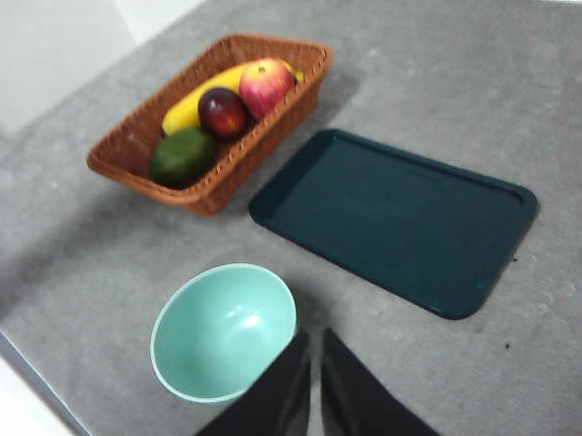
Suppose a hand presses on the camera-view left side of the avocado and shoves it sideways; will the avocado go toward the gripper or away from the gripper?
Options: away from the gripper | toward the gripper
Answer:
toward the gripper
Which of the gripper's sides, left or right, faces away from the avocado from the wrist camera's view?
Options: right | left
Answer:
right
